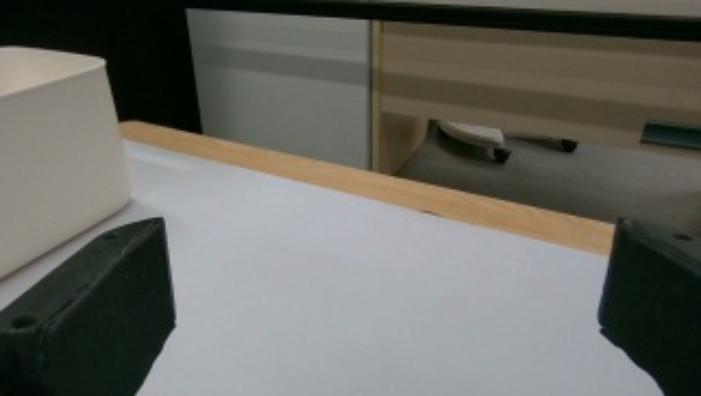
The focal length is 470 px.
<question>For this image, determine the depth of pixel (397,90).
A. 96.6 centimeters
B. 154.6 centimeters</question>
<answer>B</answer>
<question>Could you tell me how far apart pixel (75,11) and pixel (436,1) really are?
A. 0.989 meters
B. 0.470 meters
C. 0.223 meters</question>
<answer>A</answer>
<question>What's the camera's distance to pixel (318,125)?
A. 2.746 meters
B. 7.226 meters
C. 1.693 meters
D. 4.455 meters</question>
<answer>C</answer>
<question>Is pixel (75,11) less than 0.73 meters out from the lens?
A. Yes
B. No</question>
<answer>B</answer>
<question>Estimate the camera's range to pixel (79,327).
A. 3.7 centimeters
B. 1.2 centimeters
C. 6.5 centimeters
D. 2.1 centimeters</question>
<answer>C</answer>
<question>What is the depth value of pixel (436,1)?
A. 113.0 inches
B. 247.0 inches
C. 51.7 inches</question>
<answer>C</answer>
